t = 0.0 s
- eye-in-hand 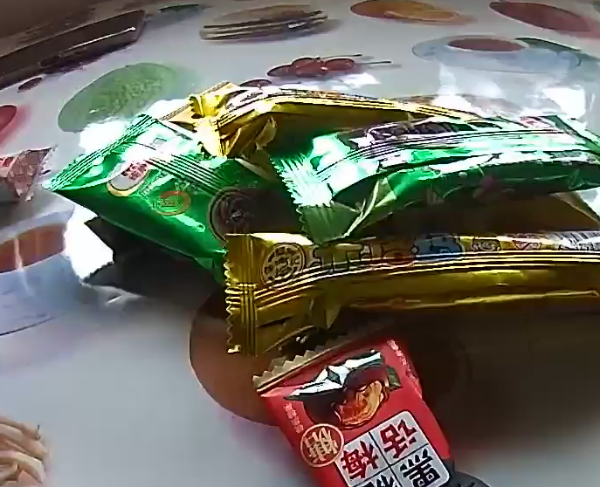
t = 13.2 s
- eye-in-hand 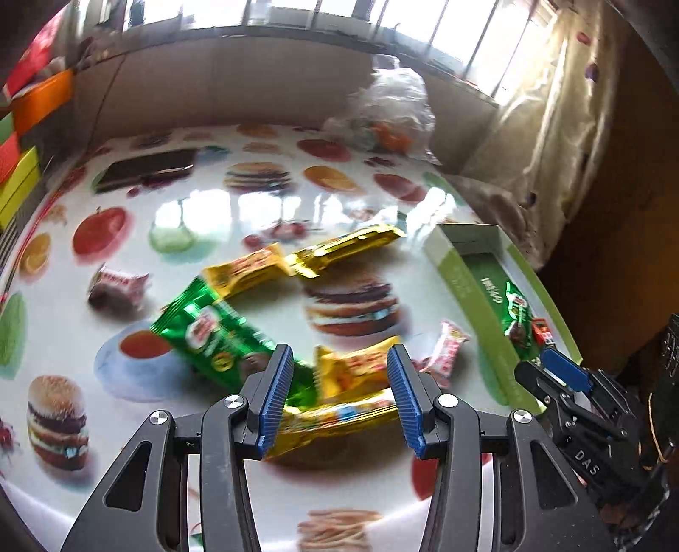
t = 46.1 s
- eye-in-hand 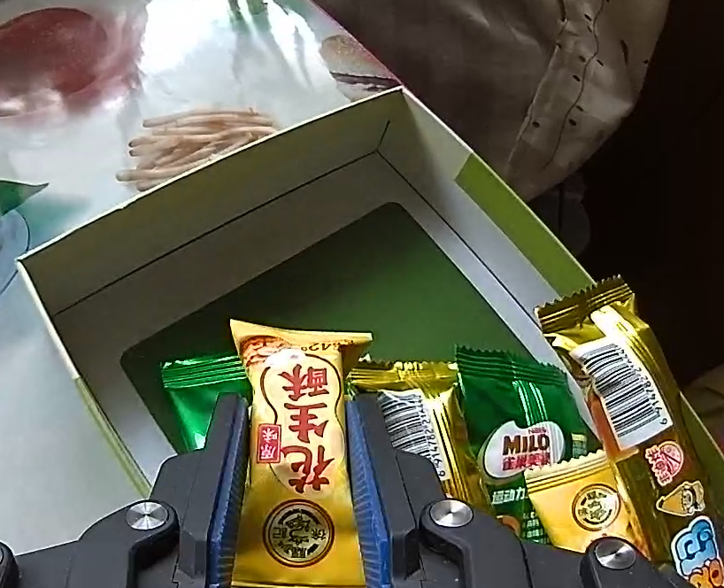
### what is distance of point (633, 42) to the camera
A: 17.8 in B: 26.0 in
A: 17.8 in

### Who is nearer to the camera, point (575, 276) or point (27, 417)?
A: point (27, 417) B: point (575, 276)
A: point (27, 417)

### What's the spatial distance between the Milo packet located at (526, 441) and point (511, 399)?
0.6 in

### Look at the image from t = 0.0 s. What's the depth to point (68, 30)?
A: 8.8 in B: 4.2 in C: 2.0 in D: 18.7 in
D: 18.7 in

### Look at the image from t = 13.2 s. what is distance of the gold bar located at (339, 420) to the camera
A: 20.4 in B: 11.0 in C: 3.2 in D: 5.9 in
D: 5.9 in

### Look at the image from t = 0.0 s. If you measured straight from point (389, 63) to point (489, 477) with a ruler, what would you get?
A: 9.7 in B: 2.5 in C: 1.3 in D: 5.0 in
A: 9.7 in

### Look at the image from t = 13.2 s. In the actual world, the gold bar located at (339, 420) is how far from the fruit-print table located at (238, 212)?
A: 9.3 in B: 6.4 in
A: 9.3 in

